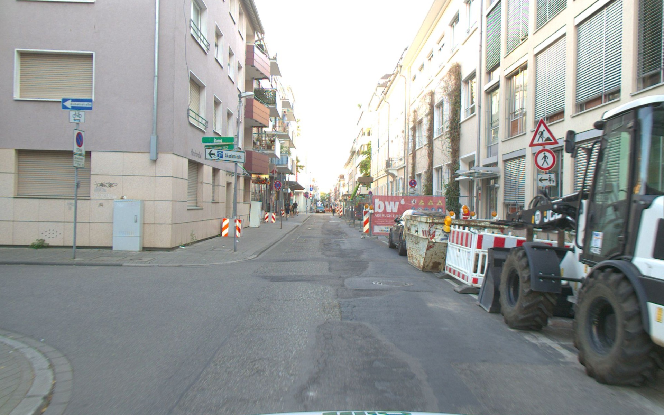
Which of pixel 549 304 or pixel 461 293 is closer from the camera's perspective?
pixel 549 304

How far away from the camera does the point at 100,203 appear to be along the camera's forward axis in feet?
54.0

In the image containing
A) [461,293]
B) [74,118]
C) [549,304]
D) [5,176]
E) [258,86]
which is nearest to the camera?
[549,304]

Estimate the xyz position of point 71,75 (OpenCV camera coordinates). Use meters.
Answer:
(-7.93, -3.66, 16.66)

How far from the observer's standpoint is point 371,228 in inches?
1040

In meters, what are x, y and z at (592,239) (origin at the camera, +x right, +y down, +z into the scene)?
(2.74, 0.36, 5.99)

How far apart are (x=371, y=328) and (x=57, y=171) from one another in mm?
13291

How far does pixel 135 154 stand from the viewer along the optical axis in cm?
1650

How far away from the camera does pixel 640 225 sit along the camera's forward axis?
4995 millimetres

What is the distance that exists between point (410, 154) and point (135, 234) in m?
33.9

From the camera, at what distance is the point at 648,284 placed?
15.3 feet

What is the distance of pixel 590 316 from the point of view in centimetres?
534

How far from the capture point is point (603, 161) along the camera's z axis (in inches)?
233

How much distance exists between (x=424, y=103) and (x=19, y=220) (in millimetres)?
26495

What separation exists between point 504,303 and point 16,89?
15284 millimetres

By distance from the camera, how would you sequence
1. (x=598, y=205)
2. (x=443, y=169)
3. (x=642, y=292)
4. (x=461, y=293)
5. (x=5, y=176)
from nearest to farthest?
(x=642, y=292) < (x=598, y=205) < (x=461, y=293) < (x=5, y=176) < (x=443, y=169)

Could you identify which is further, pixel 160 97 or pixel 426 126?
pixel 426 126

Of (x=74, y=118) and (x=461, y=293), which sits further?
(x=74, y=118)

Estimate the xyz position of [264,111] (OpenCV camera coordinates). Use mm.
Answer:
(-4278, -5164, 32540)

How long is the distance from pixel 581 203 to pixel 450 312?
234 centimetres

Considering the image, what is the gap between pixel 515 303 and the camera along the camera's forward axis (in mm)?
7258

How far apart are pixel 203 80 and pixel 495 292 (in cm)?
1498

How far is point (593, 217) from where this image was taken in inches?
233
